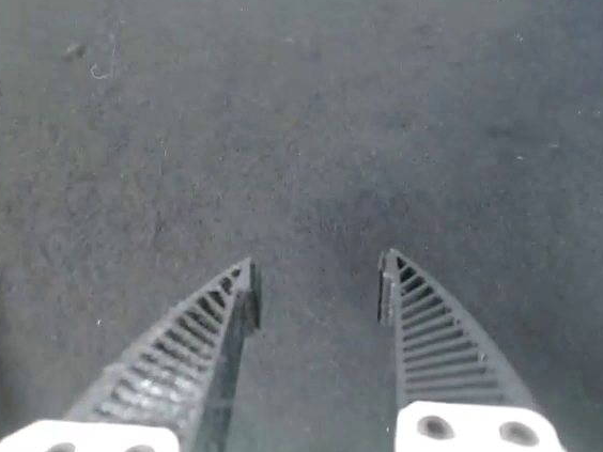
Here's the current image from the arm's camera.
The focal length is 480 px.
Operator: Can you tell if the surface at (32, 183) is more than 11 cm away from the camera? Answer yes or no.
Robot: Yes
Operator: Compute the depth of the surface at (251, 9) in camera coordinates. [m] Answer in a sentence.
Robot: The surface at (251, 9) has a depth from the camera of 0.235 m.
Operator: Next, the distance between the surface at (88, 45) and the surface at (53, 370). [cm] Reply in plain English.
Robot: Straight-line distance, the surface at (88, 45) to the surface at (53, 370): 15.3 cm.
